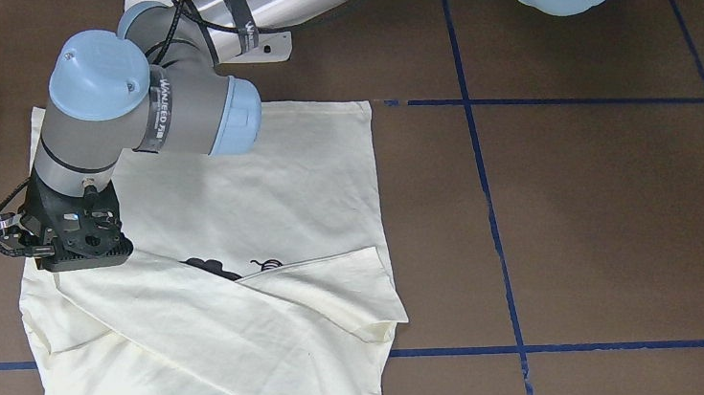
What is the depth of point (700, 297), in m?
0.901
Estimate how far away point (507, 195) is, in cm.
96.2
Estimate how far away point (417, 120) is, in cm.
100.9
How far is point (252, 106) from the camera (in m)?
0.628
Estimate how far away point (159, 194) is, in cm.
92.3
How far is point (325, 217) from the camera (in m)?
0.920
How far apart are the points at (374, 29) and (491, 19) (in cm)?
20.3
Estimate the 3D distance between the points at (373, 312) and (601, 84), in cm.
57.5
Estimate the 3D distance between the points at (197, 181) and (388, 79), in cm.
34.7
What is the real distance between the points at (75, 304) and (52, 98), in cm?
32.4
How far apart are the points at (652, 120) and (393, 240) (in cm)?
47.6
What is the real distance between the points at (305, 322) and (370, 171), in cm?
26.2
